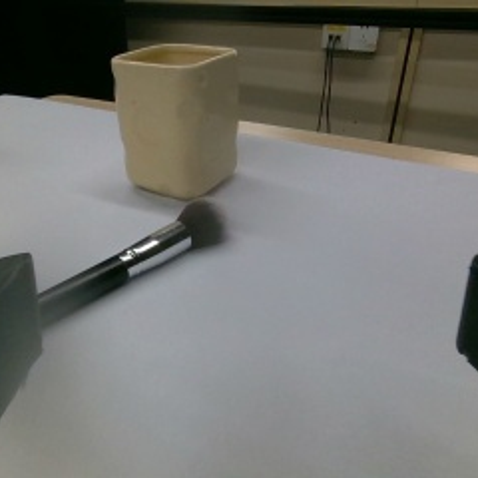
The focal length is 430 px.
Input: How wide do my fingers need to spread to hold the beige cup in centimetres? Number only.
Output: 10
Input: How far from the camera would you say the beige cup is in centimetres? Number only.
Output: 30
